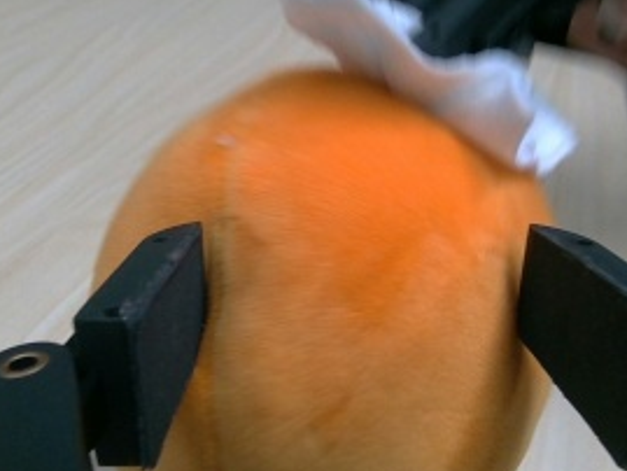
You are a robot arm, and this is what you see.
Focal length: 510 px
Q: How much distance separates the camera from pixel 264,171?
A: Close to 10.4 centimetres.
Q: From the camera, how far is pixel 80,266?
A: That's 20.1 centimetres.
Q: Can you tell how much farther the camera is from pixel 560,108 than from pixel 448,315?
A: Pixel 560,108 sits 24.3 centimetres further back.
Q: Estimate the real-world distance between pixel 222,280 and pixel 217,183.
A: ~1.7 centimetres
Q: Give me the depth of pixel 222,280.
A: The camera is 8.9 centimetres from pixel 222,280.
